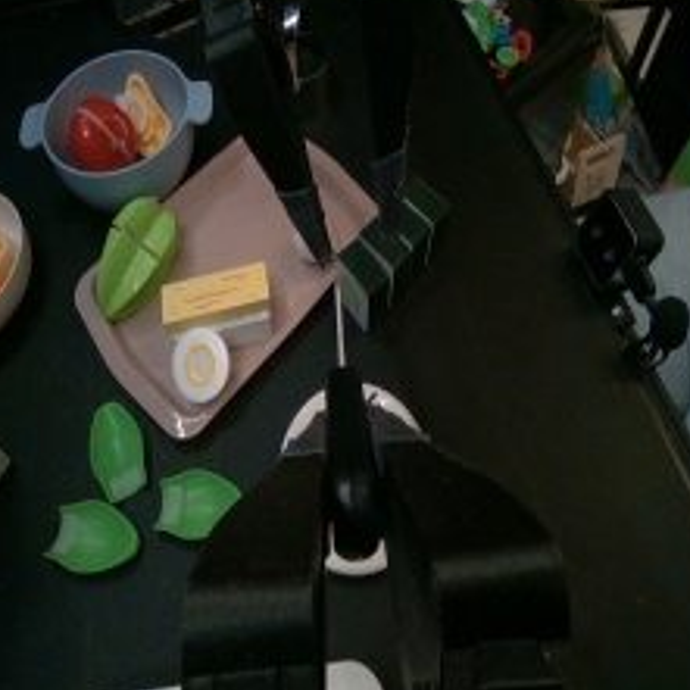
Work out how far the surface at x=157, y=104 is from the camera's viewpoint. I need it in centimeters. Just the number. 41.7
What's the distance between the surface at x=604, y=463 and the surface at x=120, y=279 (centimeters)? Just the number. 35.2
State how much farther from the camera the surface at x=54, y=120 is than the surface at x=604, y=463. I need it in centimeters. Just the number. 7.2
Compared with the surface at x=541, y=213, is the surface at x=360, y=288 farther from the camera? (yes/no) no
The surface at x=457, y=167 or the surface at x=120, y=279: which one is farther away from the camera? surface at x=457, y=167
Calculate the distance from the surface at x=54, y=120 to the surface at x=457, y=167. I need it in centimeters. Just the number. 34.2
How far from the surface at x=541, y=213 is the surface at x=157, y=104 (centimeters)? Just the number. 33.5
